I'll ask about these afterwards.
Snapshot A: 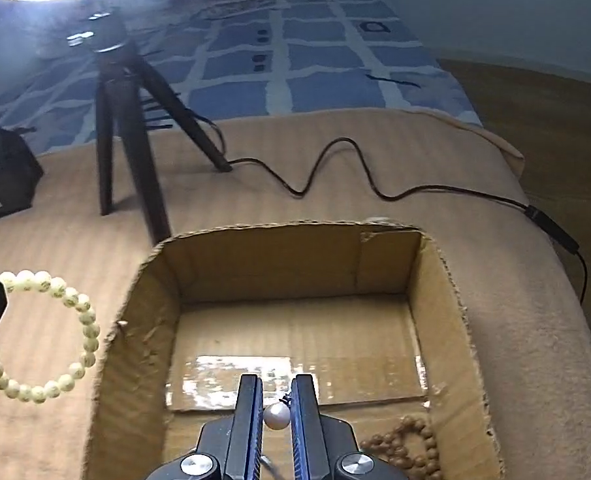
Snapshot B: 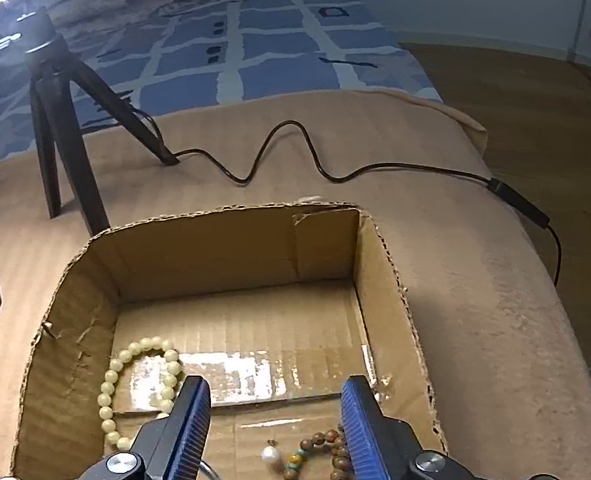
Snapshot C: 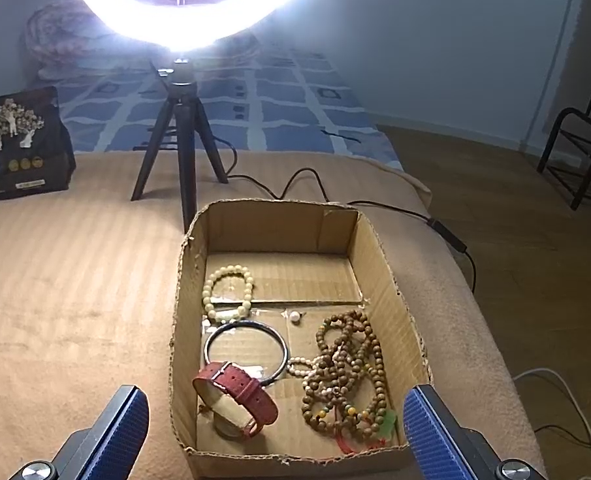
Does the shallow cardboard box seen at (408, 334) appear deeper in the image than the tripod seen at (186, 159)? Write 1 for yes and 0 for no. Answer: 0
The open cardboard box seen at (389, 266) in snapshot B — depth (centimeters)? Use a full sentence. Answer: The z-distance from the camera to the open cardboard box seen at (389, 266) in snapshot B is 17.9cm.
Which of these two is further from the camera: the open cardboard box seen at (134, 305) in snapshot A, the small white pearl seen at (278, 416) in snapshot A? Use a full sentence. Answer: Given the open cardboard box seen at (134, 305) in snapshot A and the small white pearl seen at (278, 416) in snapshot A, the farther one from the lens is the open cardboard box.
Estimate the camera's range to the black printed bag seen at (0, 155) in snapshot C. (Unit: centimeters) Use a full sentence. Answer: Looking through the camera, the black printed bag seen at (0, 155) in snapshot C is about 45.0cm away.
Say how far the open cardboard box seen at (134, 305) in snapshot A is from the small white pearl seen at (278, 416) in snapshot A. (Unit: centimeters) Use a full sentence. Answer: The straight-line distance between the open cardboard box seen at (134, 305) in snapshot A and the small white pearl seen at (278, 416) in snapshot A is 12.2cm.
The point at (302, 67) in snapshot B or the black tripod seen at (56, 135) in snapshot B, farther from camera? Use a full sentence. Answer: Looking at the point at (302, 67) in snapshot B and the black tripod seen at (56, 135) in snapshot B, the one further back is the point at (302, 67) in snapshot B.
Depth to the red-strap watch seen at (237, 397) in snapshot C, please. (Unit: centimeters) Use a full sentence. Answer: The red-strap watch seen at (237, 397) in snapshot C lies at roughly 23.1cm from the camera.
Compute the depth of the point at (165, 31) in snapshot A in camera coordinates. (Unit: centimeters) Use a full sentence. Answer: The camera sees the point at (165, 31) in snapshot A at a depth of 83.6cm.
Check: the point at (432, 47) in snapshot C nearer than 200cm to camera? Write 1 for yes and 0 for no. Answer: 1
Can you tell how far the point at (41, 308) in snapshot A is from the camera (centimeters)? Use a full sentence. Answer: The depth at the point at (41, 308) in snapshot A is 28.1cm.
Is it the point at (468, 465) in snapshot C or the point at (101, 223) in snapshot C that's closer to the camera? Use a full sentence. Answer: The point at (468, 465) in snapshot C and the point at (101, 223) in snapshot C differ in depth, and the closer of them is the point at (468, 465) in snapshot C.
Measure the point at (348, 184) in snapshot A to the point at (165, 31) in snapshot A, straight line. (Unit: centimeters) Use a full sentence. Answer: The point at (348, 184) in snapshot A and the point at (165, 31) in snapshot A are 74.8cm apart.
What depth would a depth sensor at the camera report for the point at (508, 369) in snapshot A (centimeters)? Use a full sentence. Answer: From the lens, the point at (508, 369) in snapshot A is about 22.5cm away.
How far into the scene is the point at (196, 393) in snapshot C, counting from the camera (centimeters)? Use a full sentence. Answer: Measured from the camera, the point at (196, 393) in snapshot C is 28.4cm away.
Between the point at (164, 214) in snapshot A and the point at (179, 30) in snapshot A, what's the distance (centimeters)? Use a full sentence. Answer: Measured point to point, the point at (164, 214) in snapshot A and the point at (179, 30) in snapshot A are 73.7cm apart.
